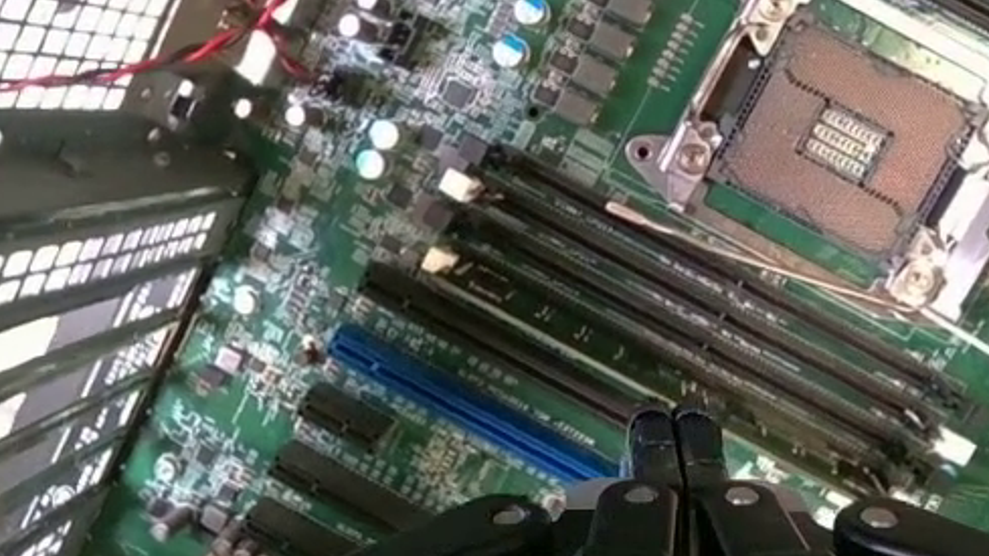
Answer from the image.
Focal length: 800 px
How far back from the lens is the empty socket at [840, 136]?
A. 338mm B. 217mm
B. 217mm

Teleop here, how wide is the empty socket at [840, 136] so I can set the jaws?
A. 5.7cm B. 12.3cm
A. 5.7cm

